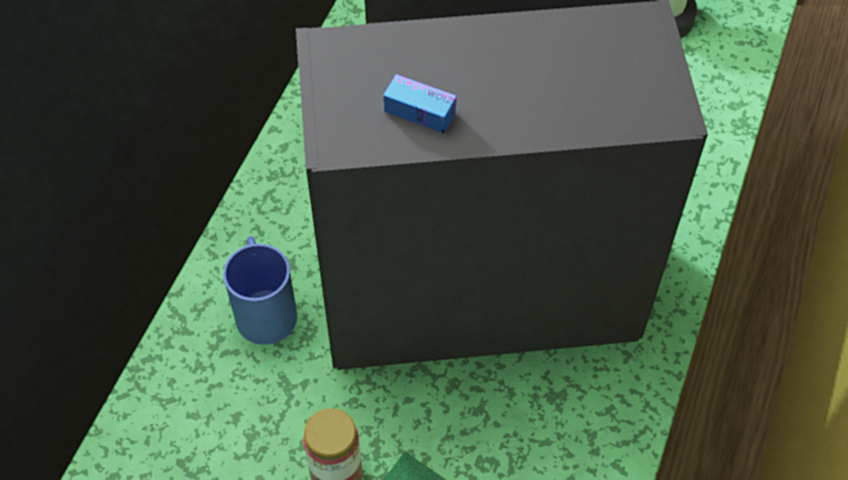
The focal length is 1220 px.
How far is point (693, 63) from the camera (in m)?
1.80
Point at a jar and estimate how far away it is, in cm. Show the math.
Location: (332, 446)
Edges: (304, 448), (359, 442)
Apparent span = sqrt((359 - 304)^2 + (448 - 442)^2) = 55 px
Actual span ≈ 6.2 cm
Depth = focal length * actual span / apparent span = 1220 * 6.2 / 55 = 137.5 cm
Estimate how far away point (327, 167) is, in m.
1.17
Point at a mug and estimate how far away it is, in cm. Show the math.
Location: (259, 281)
Edges: (247, 238), (273, 342)
Apparent span = sqrt((273 - 247)^2 + (342 - 238)^2) = 107 px
Actual span ≈ 13.6 cm
Depth = focal length * actual span / apparent span = 1220 * 13.6 / 107 = 155.1 cm
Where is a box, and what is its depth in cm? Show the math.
Location: (420, 103)
Edges: (386, 91), (453, 116)
Apparent span = sqrt((453 - 386)^2 + (116 - 91)^2) = 72 px
Actual span ≈ 7.1 cm
Depth = focal length * actual span / apparent span = 1220 * 7.1 / 72 = 120.3 cm
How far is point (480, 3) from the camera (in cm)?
145.3
